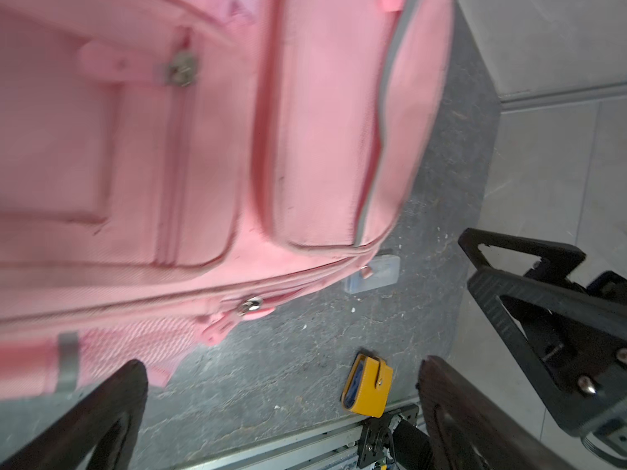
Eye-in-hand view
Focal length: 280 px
> Report the depth value at the spot at x=215, y=403. (in meters)
0.276
> Report the depth value at the spot at x=598, y=123. (in meters)
0.719
> Report the depth value at the spot at x=331, y=356. (in meters)
0.405
> Report the depth value at the pink fabric located at x=58, y=152. (in meters)
0.093
> Report the depth value at the spot at x=549, y=291. (in meters)
0.155
> Report the depth value at the spot at x=228, y=151. (in meters)
0.132
